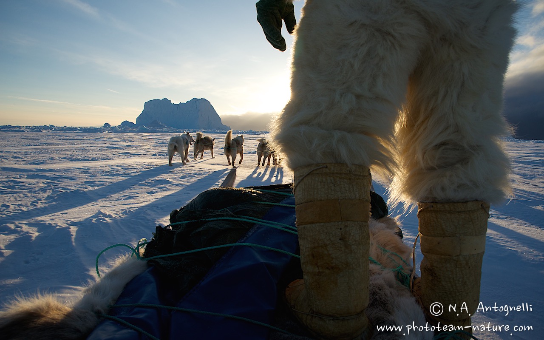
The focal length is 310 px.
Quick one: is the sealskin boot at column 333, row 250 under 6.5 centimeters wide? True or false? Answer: false
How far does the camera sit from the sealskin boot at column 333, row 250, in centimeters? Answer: 59.1 centimeters
